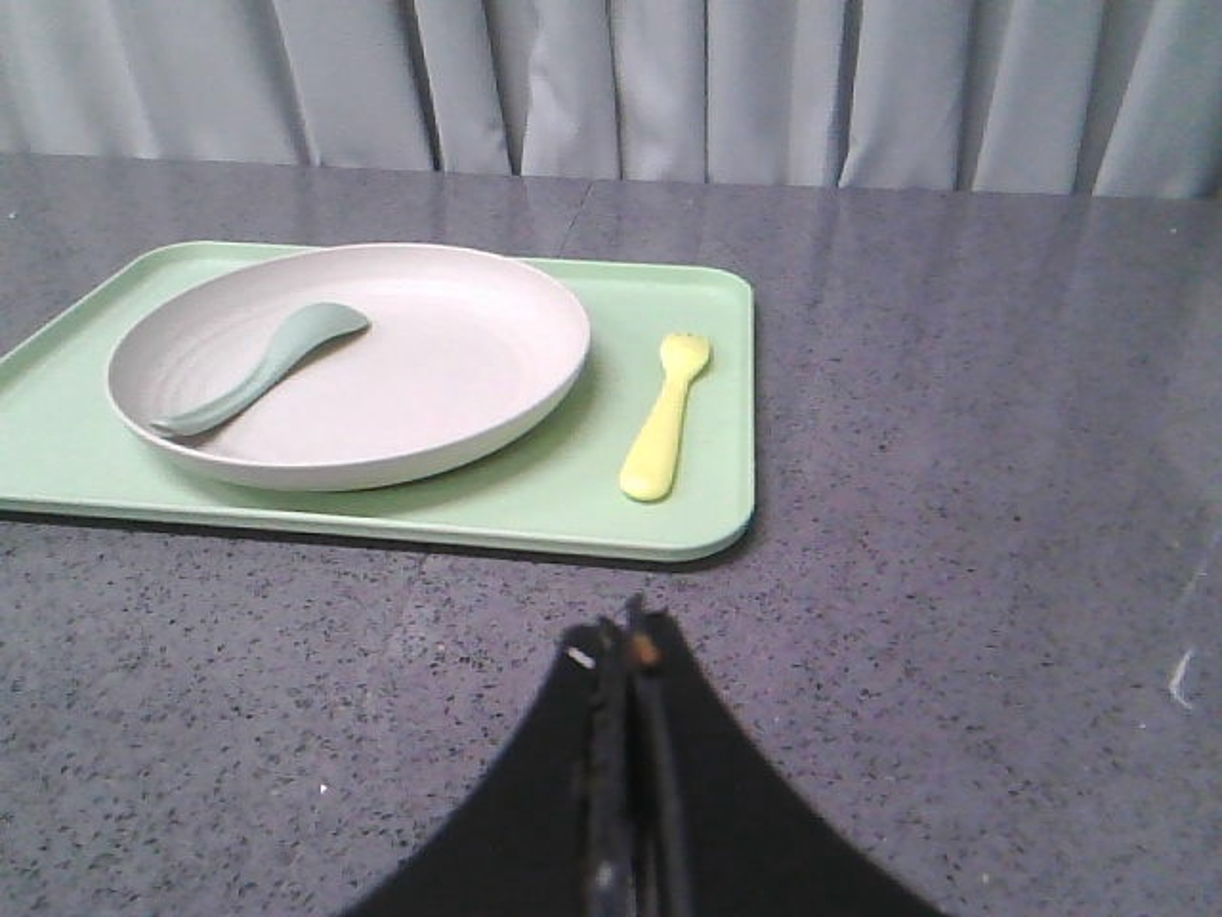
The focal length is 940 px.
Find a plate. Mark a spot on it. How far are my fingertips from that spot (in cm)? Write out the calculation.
Where the fingertips would meet: at (629, 694), depth ≈ 11.7 cm
Plate: at (472, 348), depth ≈ 50.0 cm
Ahead = object depth - fingertip depth = 50.0 - 11.7 = 38.3 cm
Right of the fingertips ≈ -7.4 cm
Down from the fingertips ≈ -7.9 cm
Straight-line distance = √(ahead² + right² + down²) = √(38.3² + (-7.4)² + (-7.9)²) = 39.8 cm
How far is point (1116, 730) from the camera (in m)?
0.30
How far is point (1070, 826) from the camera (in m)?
0.28
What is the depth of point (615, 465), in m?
0.42
